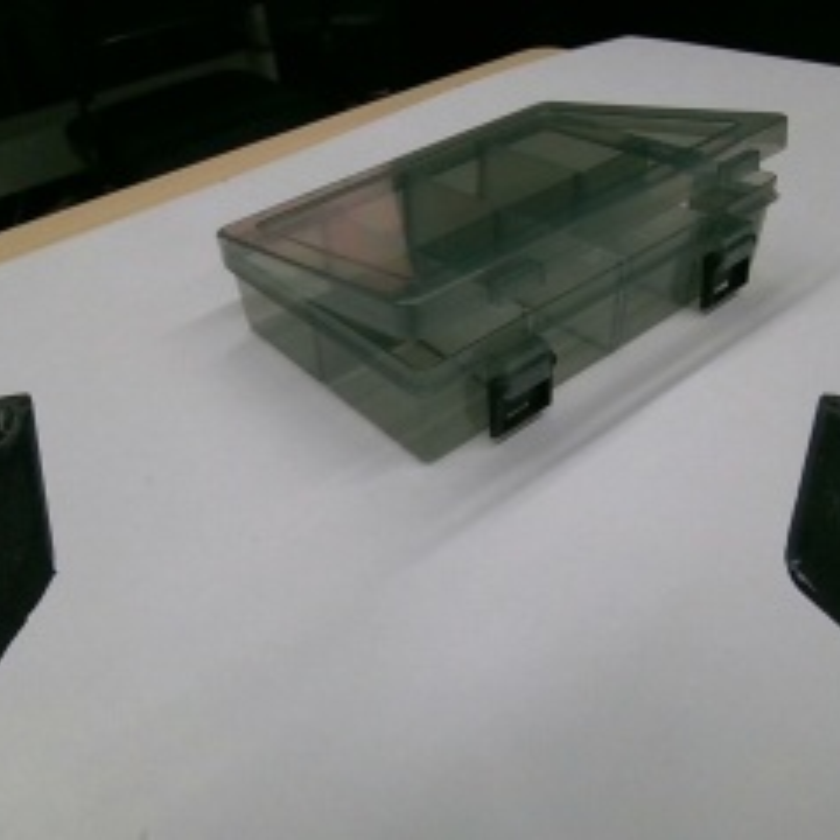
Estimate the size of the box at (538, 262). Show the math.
Actual size ≈ 21.5 cm
Edge pixels: (290, 360), (769, 172)
Size in pixels = √((769 − 290)² + (360 − 172)²) = 515 px
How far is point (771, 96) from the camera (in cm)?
49.2
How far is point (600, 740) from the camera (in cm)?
18.3
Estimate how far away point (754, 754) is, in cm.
17.7
